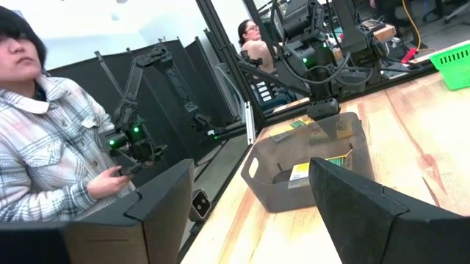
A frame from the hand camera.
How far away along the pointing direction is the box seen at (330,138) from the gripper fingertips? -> 0.31 metres
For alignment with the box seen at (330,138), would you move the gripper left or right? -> right
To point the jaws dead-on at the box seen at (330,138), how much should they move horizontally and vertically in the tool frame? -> right: 0.17 metres / down: 0.11 metres
